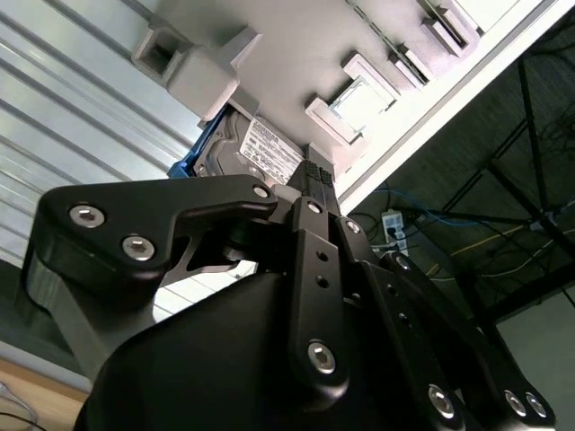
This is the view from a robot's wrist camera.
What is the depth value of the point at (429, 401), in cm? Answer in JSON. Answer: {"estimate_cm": 7}
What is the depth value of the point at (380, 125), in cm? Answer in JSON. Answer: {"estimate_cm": 33}
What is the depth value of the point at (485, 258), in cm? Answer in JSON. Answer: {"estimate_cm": 144}
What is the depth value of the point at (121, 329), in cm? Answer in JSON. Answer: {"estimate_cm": 7}
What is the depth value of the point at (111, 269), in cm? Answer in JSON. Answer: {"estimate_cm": 7}
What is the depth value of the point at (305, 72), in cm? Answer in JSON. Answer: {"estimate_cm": 31}
